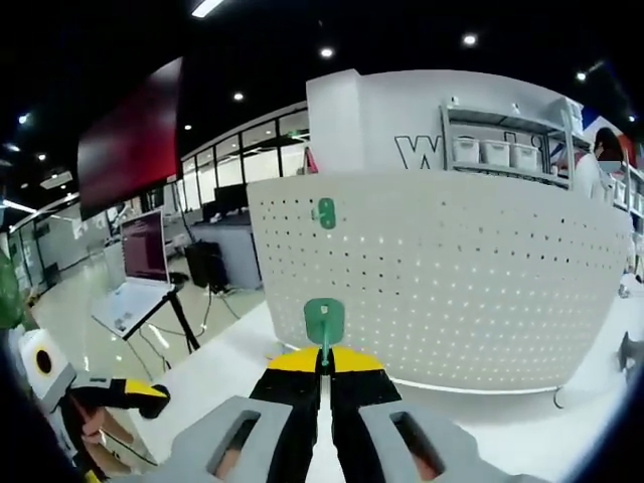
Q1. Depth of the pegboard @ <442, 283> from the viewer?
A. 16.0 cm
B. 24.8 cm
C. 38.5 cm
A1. B.

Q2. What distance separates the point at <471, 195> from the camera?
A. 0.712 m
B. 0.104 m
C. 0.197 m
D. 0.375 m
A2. C.

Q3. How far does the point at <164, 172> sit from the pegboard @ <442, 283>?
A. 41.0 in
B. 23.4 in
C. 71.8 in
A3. B.

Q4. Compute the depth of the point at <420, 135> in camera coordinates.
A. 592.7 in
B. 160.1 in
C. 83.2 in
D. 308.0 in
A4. C.

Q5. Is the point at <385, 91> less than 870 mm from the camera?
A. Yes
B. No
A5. B.

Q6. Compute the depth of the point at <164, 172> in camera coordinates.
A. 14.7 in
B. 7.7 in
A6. A.

